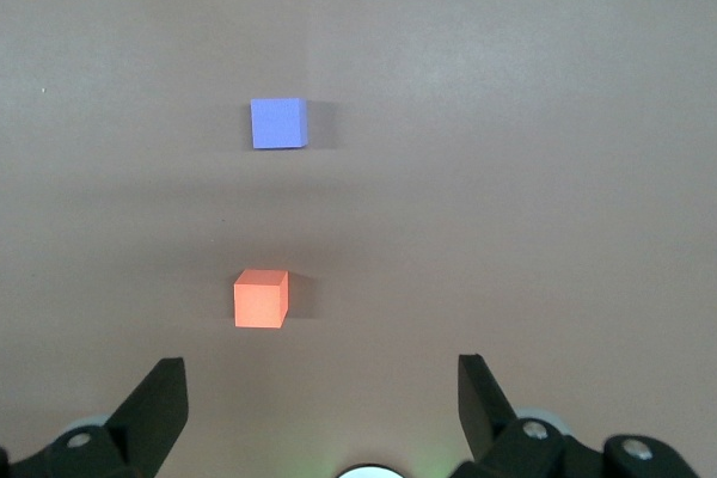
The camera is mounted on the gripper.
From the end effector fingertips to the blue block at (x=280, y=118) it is 43.8 centimetres.
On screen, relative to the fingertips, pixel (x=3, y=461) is lower.
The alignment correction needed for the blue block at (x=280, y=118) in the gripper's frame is 7.4 centimetres to the left and 10.6 centimetres up.
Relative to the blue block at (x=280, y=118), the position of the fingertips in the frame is lower.
